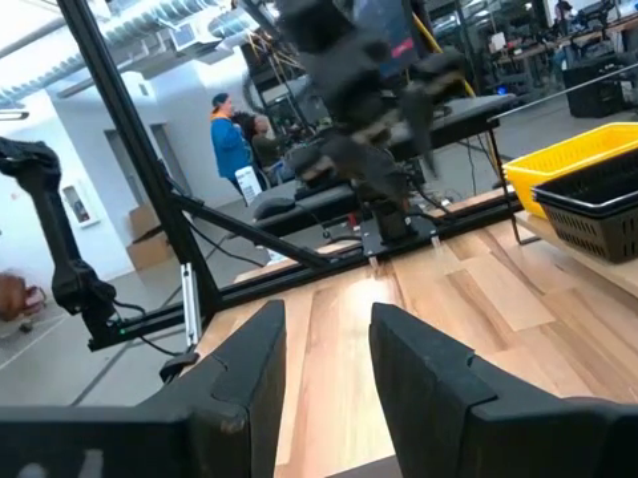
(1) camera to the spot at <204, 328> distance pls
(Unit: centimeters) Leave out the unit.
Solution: 74.4
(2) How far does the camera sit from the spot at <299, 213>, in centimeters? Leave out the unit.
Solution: 111.5
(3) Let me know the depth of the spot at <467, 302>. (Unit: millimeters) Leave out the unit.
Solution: 525
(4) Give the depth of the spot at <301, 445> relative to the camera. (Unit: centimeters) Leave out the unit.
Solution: 38.1
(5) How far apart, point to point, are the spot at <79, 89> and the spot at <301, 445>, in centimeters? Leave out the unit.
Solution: 556.6
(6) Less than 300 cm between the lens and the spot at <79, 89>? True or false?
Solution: false
